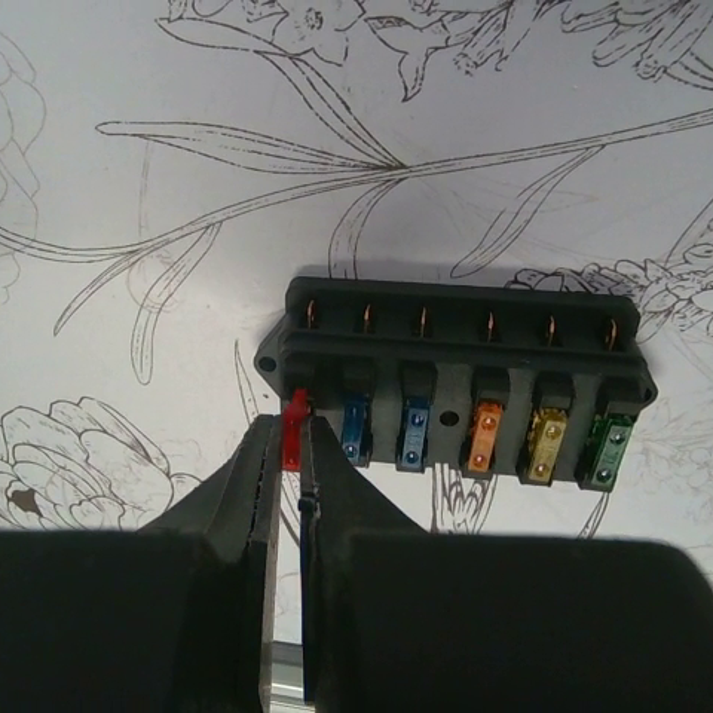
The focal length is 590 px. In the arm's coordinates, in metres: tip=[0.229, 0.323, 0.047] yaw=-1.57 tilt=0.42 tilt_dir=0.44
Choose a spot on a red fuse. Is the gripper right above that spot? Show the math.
Red fuse: pixel (293, 424)
Going straight down, the gripper lands at: (285, 403)
Offset right in the image ≈ 0.007 m
Offset up in the image ≈ 0.009 m (as if seen from straight overhead; perspective puts the point's pixel below the landing spot)
Image right, in the arm's axes = (cos(yaw), sin(yaw)) = (cos(-1.57), sin(-1.57)) = (0.001, -1.000)
Image up, in the arm's axes = (-sin(yaw), cos(yaw)) = (1.000, 0.001)
Move = offset right × image right + offset up × image up = 0.007 × (0.001, -1.000) + 0.009 × (1.000, 0.001) = (0.009, -0.007) m
Goal = tip + move = (0.229, 0.323) + (0.009, -0.007) = (0.238, 0.316) m
Distance to move = √(0.009² + (-0.007)²) = 0.011 m
Lined up (within 0.02 m)? 0.011 < 0.02, so yes
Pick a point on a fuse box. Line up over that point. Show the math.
Fuse box: pixel (456, 357)
Going straight down, the gripper lands at: (285, 403)
Offset right in the image ≈ 0.044 m
Offset up in the image ≈ 0.017 m
Image right, in the arm's axes = (cos(yaw), sin(yaw)) = (cos(-1.57), sin(-1.57)) = (0.001, -1.000)
Image up, in the arm's axes = (-sin(yaw), cos(yaw)) = (1.000, 0.001)
Move = offset right × image right + offset up × image up = 0.044 × (0.001, -1.000) + 0.017 × (1.000, 0.001) = (0.017, -0.044) m
Goal = tip + move = (0.229, 0.323) + (0.017, -0.044) = (0.246, 0.279) m
Distance to move = √(0.017² + (-0.044)²) = 0.047 m
Lined up before the move (within 0.02 m)? 0.047 ≥ 0.02, so no
